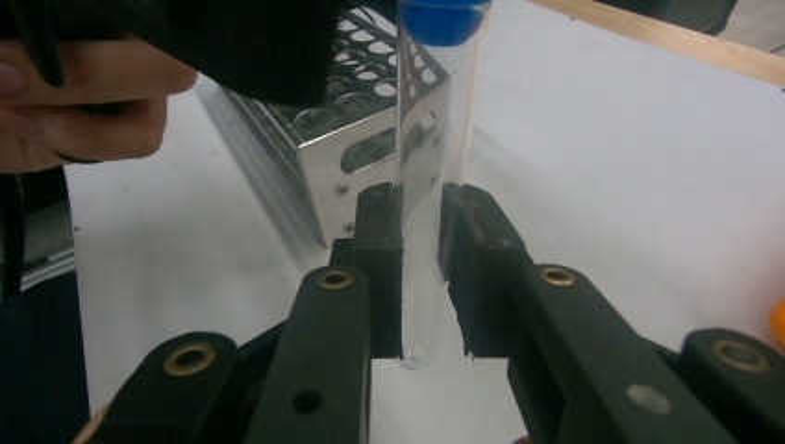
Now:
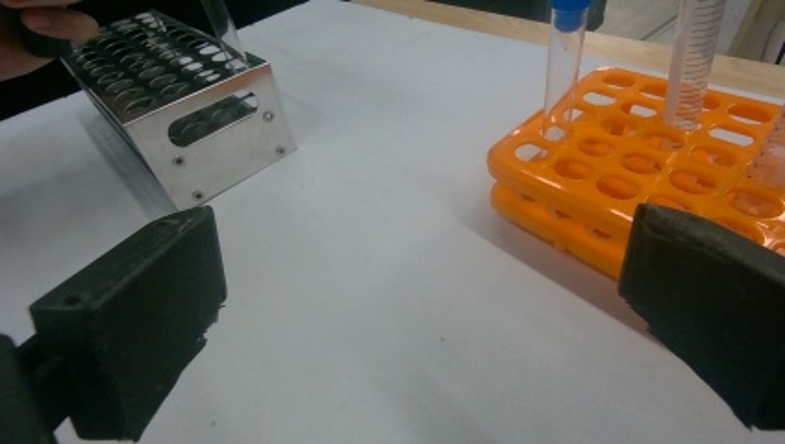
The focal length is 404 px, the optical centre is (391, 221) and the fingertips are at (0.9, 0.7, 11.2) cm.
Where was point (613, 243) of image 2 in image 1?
out of view
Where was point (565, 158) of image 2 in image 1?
out of view
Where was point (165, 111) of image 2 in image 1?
[345, 133]
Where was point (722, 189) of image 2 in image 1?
out of view
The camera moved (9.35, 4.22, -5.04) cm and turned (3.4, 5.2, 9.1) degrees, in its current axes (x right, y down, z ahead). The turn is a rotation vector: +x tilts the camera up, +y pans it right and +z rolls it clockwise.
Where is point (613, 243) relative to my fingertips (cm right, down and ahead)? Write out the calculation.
Same point in image 1: out of view, so can't triangulate
Depth by eye ~ 18.5 cm
Right of the camera = (x - centre x) * depth / focal length = (613 - 391) * 18.5 / 404 = 10.2 cm
Down from the camera = (y - centre y) * depth / focal length = (243 - 221) * 18.5 / 404 = 1.0 cm
Offset = (right, down, depth) - fingertips = (10.2, 1.0, 18.5) - (0.9, 0.7, 11.2) = (9.3, 0.3, 7.3) cm
Is that point where the fingertips would close? no
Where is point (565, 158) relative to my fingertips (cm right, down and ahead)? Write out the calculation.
Same point in image 1: out of view, so can't triangulate
Depth by eye ~ 20.2 cm
Right of the camera = (x - centre x) * depth / focal length = (565 - 391) * 20.2 / 404 = 8.7 cm
Down from the camera = (y - centre y) * depth / focal length = (158 - 221) * 20.2 / 404 = -3.1 cm
Offset = (right, down, depth) - fingertips = (8.7, -3.1, 20.2) - (0.9, 0.7, 11.2) = (7.8, -3.8, 9.0) cm
Is that point where the fingertips would close? no
